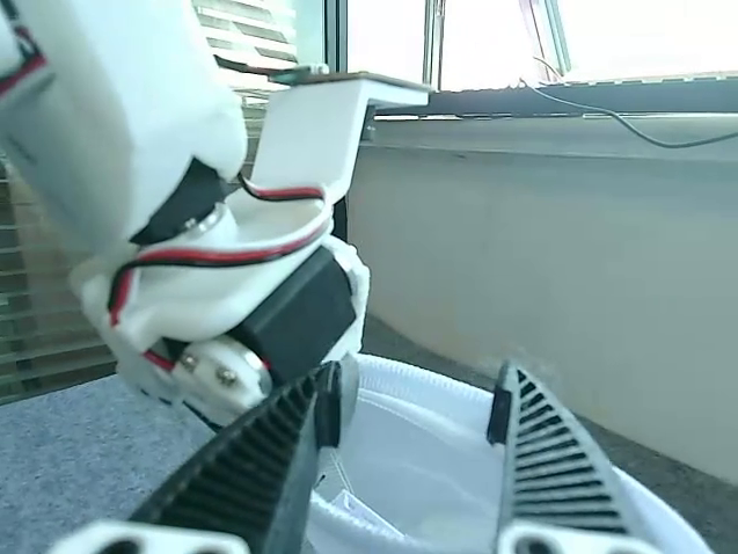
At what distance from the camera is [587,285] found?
451 millimetres

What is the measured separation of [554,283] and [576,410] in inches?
4.72

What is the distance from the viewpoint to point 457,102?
50.1 cm

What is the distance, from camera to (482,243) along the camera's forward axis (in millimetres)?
535

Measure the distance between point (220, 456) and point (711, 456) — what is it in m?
0.430

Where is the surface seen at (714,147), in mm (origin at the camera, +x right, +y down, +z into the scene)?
(229, -86, 342)

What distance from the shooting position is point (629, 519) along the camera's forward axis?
77 millimetres

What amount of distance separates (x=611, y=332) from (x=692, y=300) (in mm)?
71

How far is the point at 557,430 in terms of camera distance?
0.320 feet

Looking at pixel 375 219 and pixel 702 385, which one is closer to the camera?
pixel 702 385

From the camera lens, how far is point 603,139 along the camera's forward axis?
400mm

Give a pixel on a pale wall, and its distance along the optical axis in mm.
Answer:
(554, 255), 471 mm

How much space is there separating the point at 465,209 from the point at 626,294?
0.185 meters

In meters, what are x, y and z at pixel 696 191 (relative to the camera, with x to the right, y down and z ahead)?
(0.236, -0.061, 0.371)

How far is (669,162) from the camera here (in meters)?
0.382

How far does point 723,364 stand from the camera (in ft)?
1.235

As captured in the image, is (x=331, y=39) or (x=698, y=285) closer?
(x=698, y=285)

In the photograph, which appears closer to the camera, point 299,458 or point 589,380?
point 299,458
